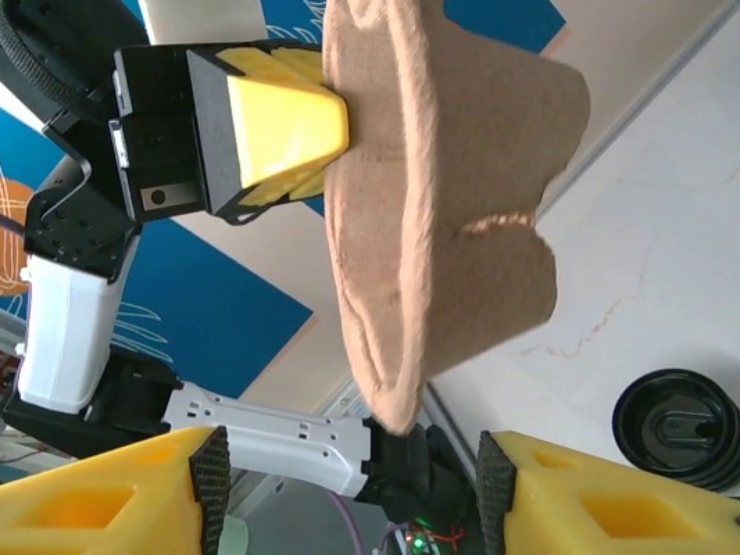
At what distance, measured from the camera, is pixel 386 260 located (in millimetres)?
100

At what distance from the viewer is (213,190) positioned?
18.9 centimetres

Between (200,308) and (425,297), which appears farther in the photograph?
(200,308)

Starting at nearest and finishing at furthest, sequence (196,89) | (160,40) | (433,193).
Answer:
(433,193) < (196,89) < (160,40)

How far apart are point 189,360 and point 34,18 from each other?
0.633 meters

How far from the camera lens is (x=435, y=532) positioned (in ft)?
1.925

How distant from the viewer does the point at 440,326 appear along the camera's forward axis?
9.6cm

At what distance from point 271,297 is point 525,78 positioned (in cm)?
72.1

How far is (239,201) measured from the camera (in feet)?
0.601

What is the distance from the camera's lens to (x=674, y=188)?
2.049ft

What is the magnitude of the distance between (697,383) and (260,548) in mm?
655

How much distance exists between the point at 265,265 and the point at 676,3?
68.9 cm

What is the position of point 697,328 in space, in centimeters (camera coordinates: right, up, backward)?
(30.6, -4.7, -52.2)

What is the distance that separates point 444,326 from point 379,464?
453mm

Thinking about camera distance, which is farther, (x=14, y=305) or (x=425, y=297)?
(x=14, y=305)

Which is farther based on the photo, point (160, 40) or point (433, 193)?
point (160, 40)

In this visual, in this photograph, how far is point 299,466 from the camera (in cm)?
50.8

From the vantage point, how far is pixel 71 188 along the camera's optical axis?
0.294 meters

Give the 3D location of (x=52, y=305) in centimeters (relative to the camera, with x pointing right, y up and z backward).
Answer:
(-21.6, -1.9, -36.1)

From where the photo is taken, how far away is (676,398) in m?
0.459

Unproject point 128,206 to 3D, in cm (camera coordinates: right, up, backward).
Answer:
(-9.6, 2.8, -21.2)

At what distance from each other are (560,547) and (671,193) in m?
0.658

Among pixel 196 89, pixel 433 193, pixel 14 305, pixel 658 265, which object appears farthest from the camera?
pixel 14 305
